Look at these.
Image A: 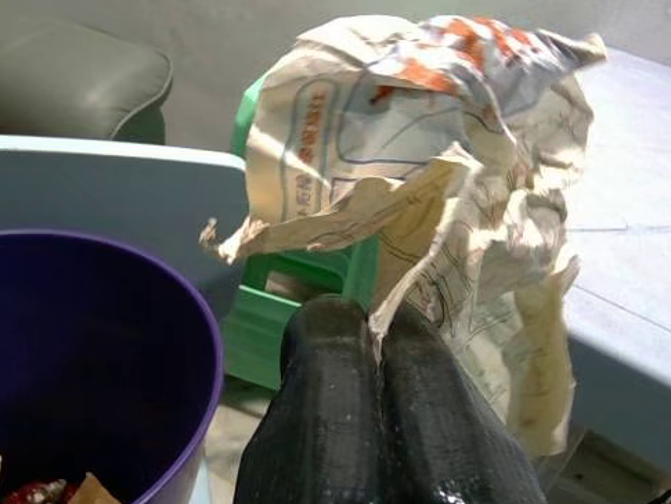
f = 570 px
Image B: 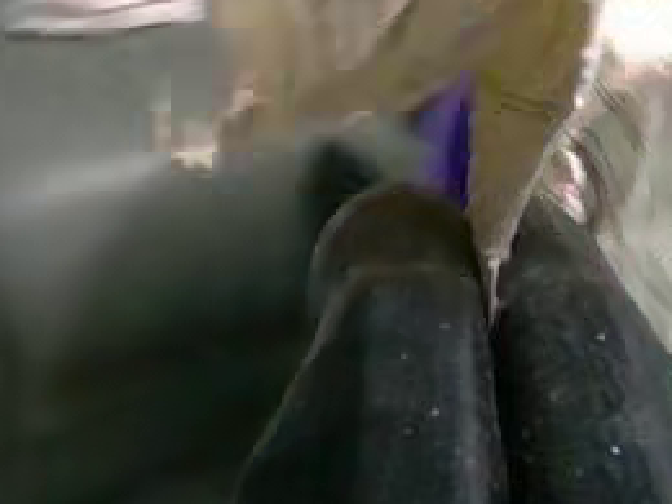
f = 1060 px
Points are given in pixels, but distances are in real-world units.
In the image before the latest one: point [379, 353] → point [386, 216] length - 3.6 centimeters
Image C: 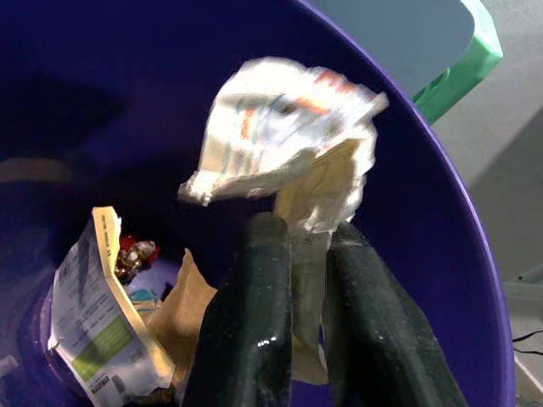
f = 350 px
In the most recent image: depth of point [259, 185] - 10.8 centimeters
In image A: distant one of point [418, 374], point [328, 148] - point [328, 148]
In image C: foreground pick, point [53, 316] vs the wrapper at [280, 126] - the wrapper at [280, 126]
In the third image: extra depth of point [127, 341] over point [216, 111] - 18.8 centimeters
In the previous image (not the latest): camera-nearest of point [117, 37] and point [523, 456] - point [523, 456]
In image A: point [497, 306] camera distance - 14.6 centimeters
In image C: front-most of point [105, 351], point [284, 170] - point [284, 170]
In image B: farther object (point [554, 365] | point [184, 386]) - point [184, 386]
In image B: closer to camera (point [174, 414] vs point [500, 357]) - point [500, 357]
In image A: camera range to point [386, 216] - 10.9 centimeters
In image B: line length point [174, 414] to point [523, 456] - 74.4 centimeters
